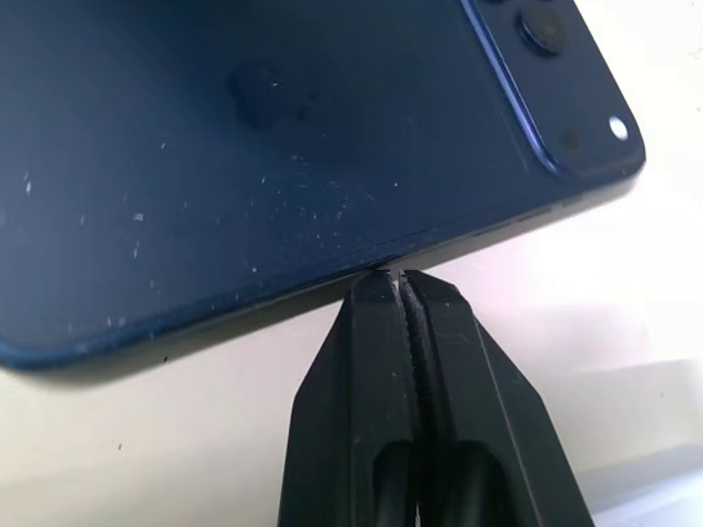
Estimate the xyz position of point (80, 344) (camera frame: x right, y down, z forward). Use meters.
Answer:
(-0.039, 0.012, 0.073)

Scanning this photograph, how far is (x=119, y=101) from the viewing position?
8.6 centimetres

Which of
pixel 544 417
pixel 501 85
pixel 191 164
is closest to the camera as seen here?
pixel 544 417

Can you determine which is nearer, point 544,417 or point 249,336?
point 544,417

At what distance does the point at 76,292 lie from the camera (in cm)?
7.5

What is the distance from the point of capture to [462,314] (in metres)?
0.075

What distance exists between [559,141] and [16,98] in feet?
0.369

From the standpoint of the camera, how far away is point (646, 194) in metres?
0.148

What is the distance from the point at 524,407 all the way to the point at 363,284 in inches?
1.25

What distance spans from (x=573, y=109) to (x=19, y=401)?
0.436 ft

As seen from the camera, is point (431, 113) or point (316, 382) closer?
point (316, 382)

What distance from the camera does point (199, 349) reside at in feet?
0.285

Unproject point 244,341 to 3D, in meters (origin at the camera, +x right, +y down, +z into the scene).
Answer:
(-0.019, 0.014, 0.090)

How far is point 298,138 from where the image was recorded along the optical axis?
0.095 meters

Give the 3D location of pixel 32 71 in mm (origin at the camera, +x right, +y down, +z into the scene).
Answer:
(-53, -32, 83)

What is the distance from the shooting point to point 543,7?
132 mm

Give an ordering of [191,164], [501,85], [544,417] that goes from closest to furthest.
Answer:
[544,417] → [191,164] → [501,85]

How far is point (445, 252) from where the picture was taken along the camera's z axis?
0.361 feet

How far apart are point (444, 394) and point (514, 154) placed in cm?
7.2

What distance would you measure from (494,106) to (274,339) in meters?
0.074

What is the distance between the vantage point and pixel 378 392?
0.208ft

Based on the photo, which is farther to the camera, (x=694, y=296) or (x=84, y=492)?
(x=694, y=296)

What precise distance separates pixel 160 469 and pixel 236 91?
0.068 meters
